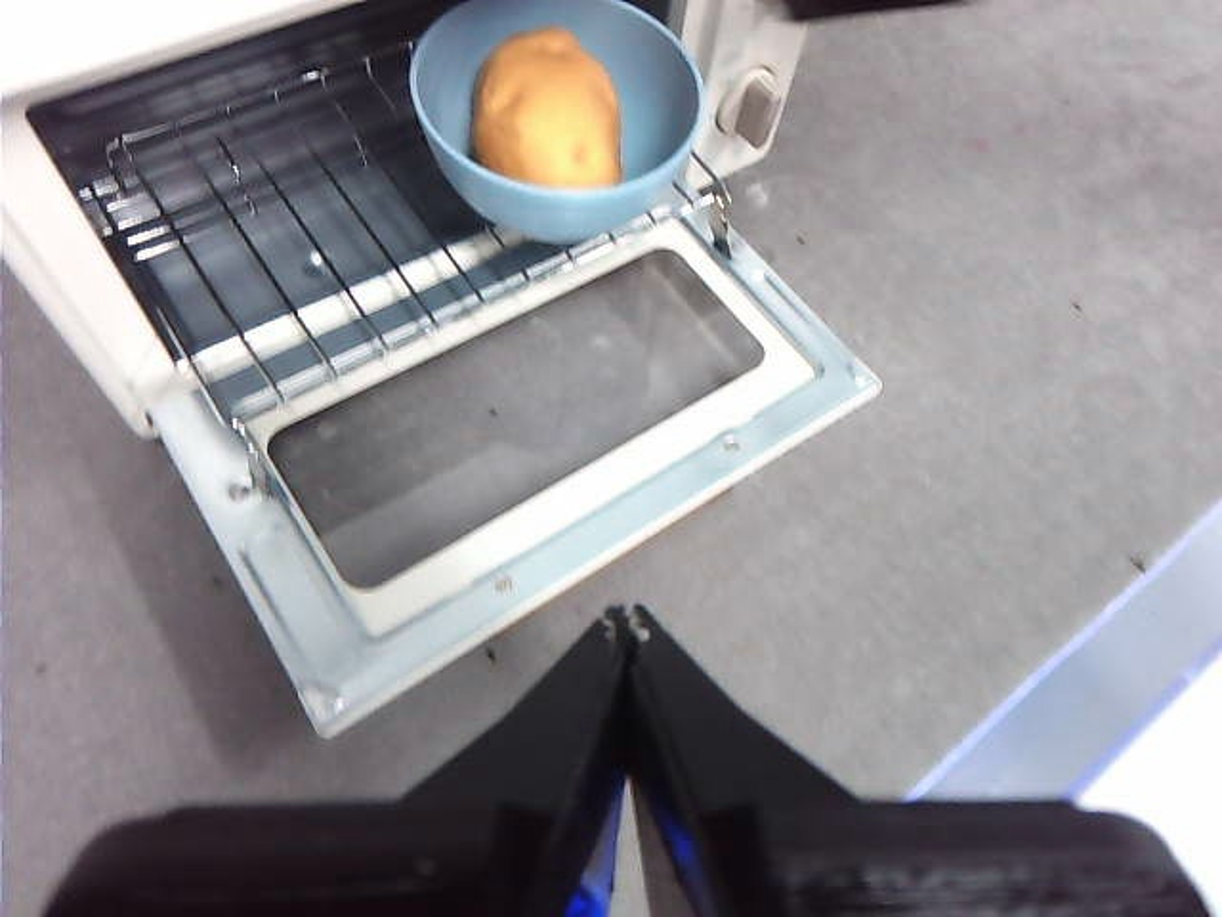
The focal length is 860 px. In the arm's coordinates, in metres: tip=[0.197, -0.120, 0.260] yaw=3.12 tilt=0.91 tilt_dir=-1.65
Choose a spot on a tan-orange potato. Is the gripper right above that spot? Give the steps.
Tan-orange potato: at (548, 107)
Going straight down, the gripper lands at: (579, 873)
Error right in the picture ≈ -0.024 m
Error up in the picture ≈ 0.264 m
Picture right, in the arm's axes = (cos(yaw), sin(yaw)) = (cos(3.12), sin(3.12)) = (-1.000, 0.022)
Picture up, in the arm's axes = (-sin(yaw), cos(yaw)) = (-0.022, -1.000)
Move = error right × picture right + error up × picture up = -0.024 × (-1.000, 0.022) + 0.264 × (-0.022, -1.000) = (0.018, -0.265) m
Target = tip + move = (0.197, -0.120) + (0.018, -0.265) = (0.215, -0.385) m
Length of the move = √(0.018² + (-0.265)²) = 0.266 m
Lined up (within 0.02 m)? 0.266 ≥ 0.02, so no
